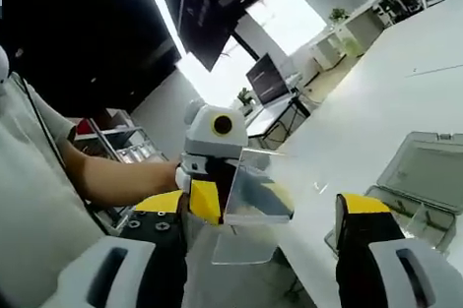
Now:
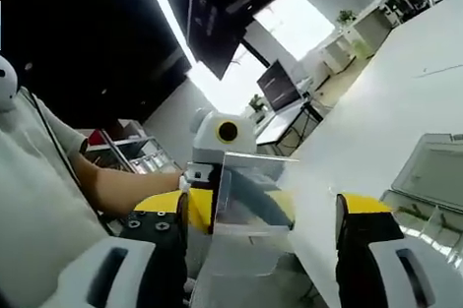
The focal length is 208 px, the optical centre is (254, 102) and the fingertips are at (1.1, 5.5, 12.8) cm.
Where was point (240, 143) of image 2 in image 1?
[234, 136]
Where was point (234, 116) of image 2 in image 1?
[227, 109]
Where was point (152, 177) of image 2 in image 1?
[139, 167]
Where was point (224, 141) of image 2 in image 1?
[218, 134]
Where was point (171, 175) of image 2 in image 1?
[159, 165]
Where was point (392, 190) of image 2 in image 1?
[377, 186]
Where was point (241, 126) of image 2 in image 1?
[235, 120]
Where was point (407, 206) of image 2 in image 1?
[391, 202]
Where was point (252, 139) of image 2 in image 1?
[245, 133]
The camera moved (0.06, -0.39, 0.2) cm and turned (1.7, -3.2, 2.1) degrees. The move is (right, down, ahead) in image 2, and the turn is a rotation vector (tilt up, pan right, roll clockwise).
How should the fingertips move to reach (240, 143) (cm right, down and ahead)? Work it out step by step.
Same point in image 1: (234, 136)
Lens distortion: small
Without the rotation = (234, 136) rotated by (-1.7, 3.2, -2.1) degrees = (247, 143)
Shift in x = 247 - 240 = 7 px, too small to triangulate
Estimated depth ~ 24.0 cm
Right of the camera = (x - centre x) * depth / focal length = (240 - 254) * 24.0 / 208 = -1.6 cm
Down from the camera = (y - centre y) * depth / focal length = (143 - 102) * 24.0 / 208 = 4.7 cm
From the fingertips = (right, down, depth) - fingertips = (-1.6, 4.7, 24.0) - (1.1, 5.5, 12.8) = (-2.7, -0.8, 11.2) cm
Would closing now pinch that exact spot? no
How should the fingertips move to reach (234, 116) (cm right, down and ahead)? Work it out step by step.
Same point in image 1: (227, 109)
Lens distortion: small
Without the rotation = (227, 109) rotated by (-1.7, 3.2, -2.1) degrees = (239, 116)
Shift in x = 239 - 234 = 5 px, too small to triangulate
Estimated depth ~ 24.7 cm
Right of the camera = (x - centre x) * depth / focal length = (234 - 254) * 24.7 / 208 = -2.4 cm
Down from the camera = (y - centre y) * depth / focal length = (116 - 102) * 24.7 / 208 = 1.7 cm
From the fingertips = (right, down, depth) - fingertips = (-2.4, 1.7, 24.7) - (1.1, 5.5, 12.8) = (-3.5, -3.8, 11.9) cm
Would closing now pinch that exact spot? no
